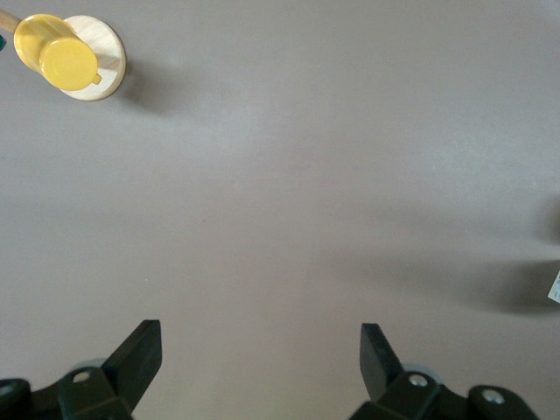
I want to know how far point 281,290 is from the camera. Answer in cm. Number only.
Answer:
59.5
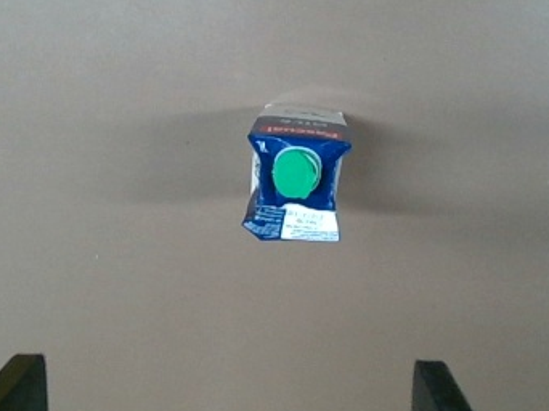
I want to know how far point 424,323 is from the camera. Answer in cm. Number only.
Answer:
65.2
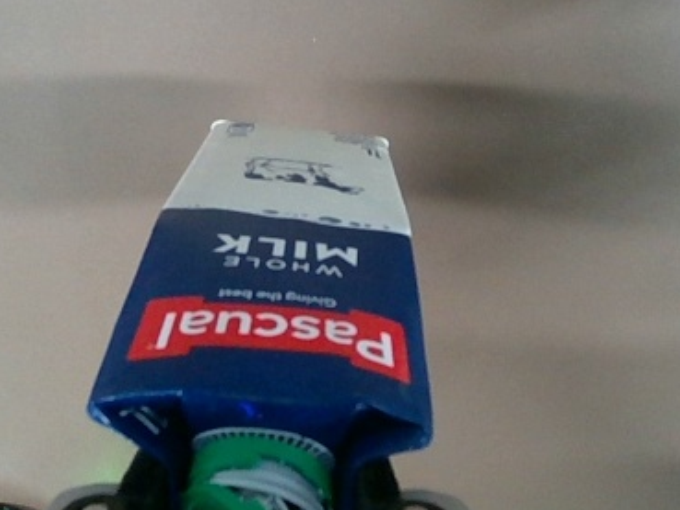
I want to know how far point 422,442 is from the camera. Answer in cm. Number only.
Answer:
13.0
